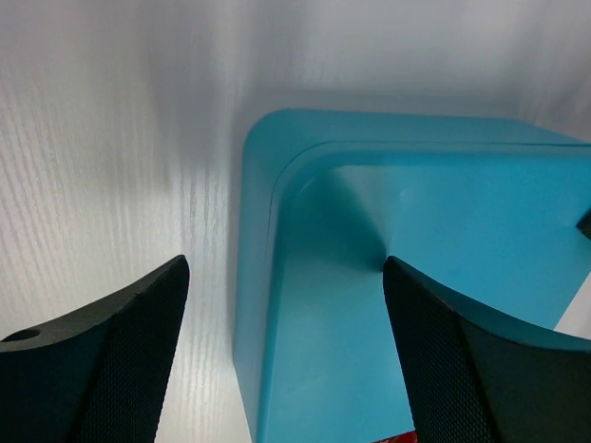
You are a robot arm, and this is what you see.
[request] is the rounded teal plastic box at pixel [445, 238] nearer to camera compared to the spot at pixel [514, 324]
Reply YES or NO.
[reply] NO
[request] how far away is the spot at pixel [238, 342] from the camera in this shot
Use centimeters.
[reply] 21.8 cm
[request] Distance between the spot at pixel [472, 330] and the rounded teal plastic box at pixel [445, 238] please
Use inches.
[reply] 3.2 in
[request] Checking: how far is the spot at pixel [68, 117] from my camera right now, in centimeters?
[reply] 14.7 cm
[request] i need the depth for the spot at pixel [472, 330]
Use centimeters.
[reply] 8.0 cm
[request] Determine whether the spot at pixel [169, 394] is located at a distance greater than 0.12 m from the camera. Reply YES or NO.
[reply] YES
